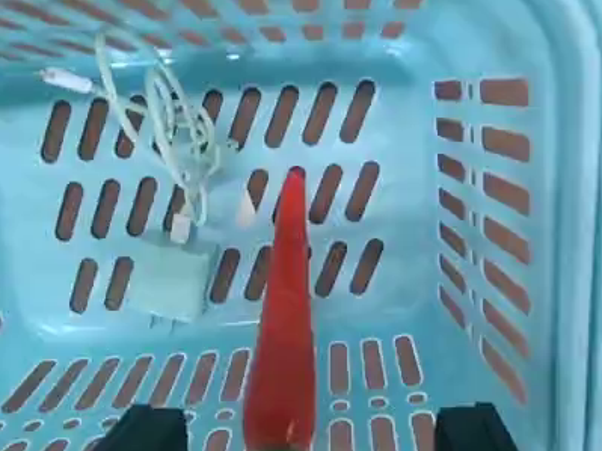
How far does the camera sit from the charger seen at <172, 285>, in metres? approx. 0.345 metres
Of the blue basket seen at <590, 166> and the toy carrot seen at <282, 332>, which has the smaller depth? the blue basket
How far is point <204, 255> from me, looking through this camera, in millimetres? approx. 343 millimetres
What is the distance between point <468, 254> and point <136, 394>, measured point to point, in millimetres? approx. 190 millimetres
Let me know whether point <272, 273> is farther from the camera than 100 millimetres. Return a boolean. true
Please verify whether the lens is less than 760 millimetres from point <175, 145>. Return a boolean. true
